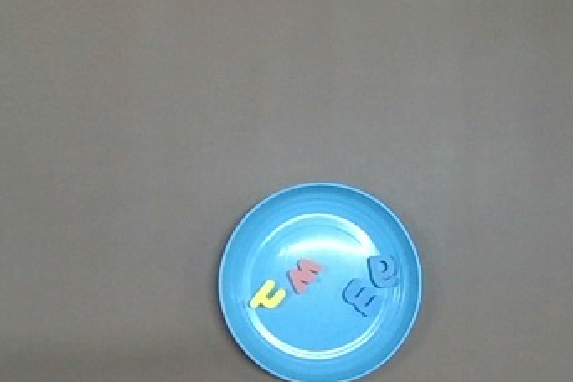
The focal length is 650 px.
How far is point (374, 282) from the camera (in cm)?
64.7
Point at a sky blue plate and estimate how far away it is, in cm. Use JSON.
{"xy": [319, 283], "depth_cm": 64.7}
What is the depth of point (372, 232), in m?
0.65
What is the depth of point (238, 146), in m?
0.65
